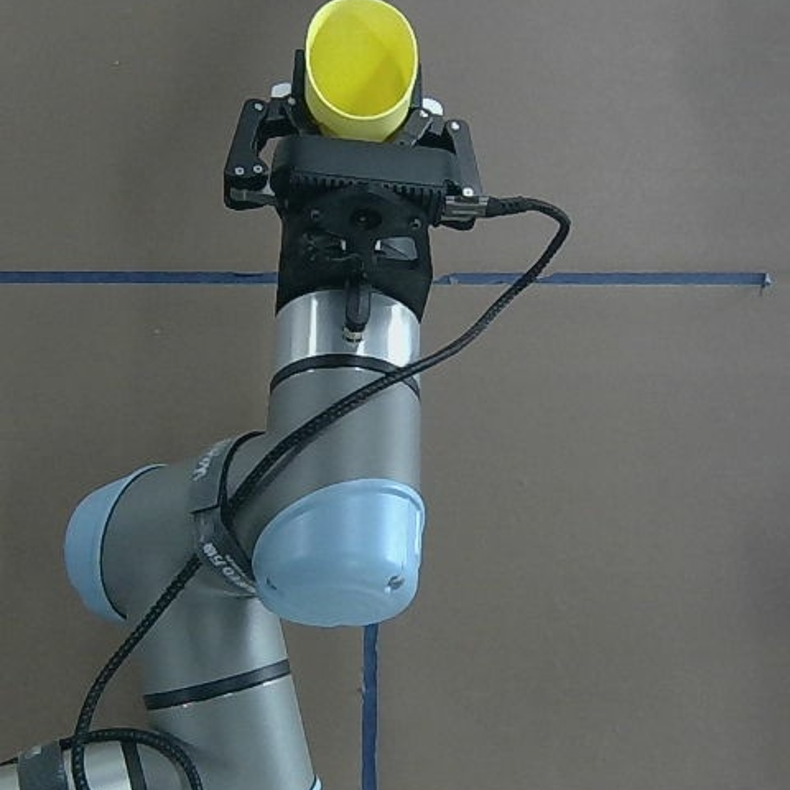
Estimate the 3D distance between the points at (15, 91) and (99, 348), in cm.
25.0
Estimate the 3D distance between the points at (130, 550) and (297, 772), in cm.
13.7
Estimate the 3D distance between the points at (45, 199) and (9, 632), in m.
0.347
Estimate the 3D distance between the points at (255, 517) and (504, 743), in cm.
33.1
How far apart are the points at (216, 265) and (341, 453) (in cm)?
42.2
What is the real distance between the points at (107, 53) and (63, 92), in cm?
5.3
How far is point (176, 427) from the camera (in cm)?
85.6
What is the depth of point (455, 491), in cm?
83.7
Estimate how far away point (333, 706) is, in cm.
78.3
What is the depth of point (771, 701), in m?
0.789
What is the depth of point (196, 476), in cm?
55.6
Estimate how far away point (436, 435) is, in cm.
85.5
